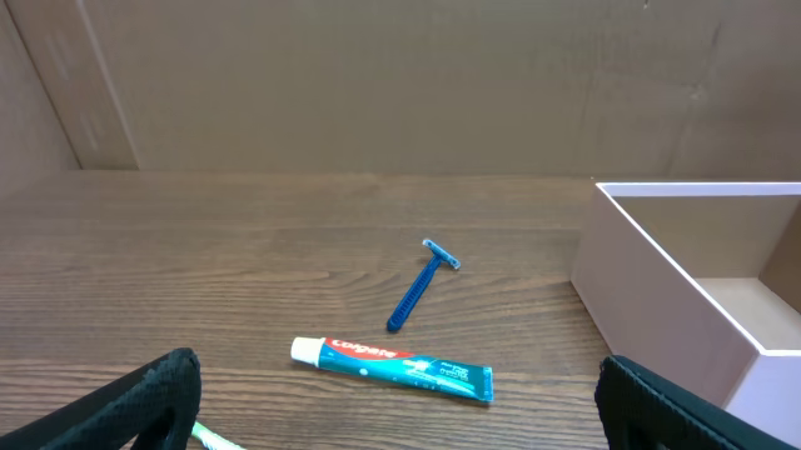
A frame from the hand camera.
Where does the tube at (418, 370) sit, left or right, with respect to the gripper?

Right

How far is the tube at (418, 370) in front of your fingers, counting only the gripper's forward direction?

137 mm

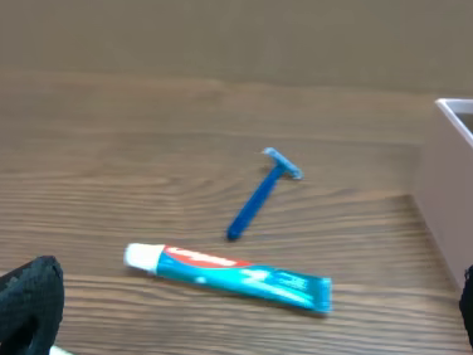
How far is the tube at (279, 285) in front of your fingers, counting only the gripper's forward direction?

133 mm

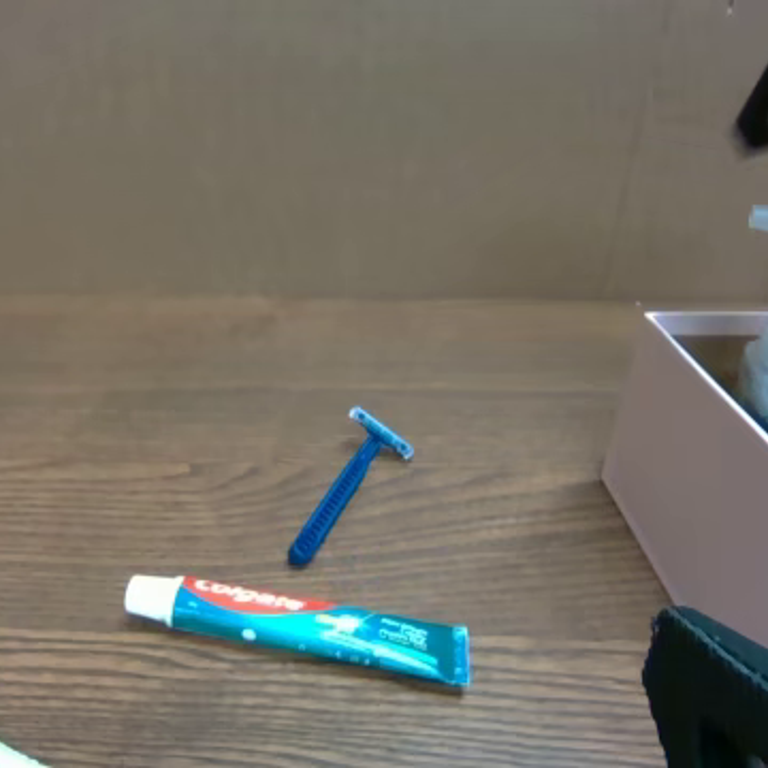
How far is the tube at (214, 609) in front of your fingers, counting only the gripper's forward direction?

145 mm

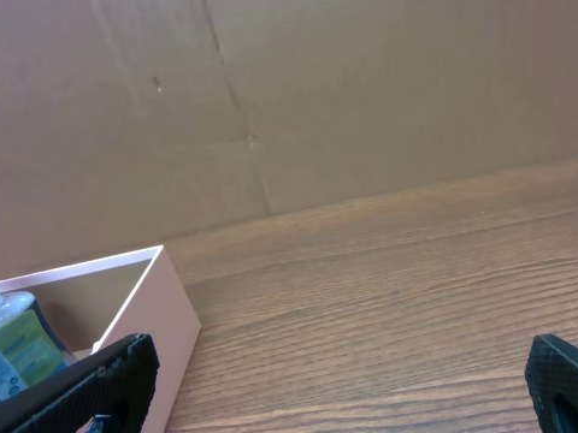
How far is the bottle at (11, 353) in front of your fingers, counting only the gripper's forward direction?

173 mm

